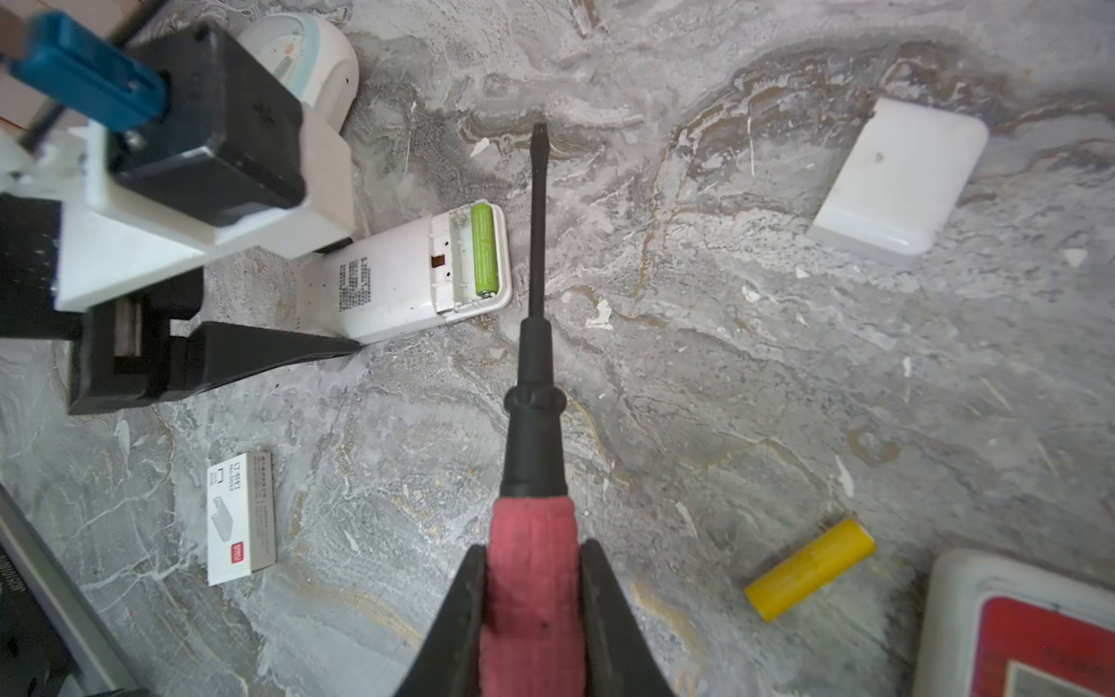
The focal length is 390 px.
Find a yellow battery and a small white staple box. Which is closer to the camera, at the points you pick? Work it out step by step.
Yellow battery: pixel (830, 555), depth ≈ 12.5 cm
Small white staple box: pixel (241, 504), depth ≈ 20.3 cm
Comparison: 12.5 < 20.3
Closer: yellow battery
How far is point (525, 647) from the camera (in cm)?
7.3
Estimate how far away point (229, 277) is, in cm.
27.0
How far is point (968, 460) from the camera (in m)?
0.126
